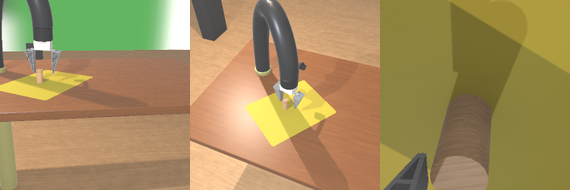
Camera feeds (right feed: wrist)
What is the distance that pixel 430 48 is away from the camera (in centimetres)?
17.7

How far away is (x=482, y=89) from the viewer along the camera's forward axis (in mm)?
186

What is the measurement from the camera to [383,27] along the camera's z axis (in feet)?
0.567

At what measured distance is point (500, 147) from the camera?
0.671 ft

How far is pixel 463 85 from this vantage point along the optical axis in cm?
18.6

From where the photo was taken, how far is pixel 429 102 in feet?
0.631

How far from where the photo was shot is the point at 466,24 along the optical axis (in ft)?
0.555

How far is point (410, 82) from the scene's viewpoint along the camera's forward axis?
187mm
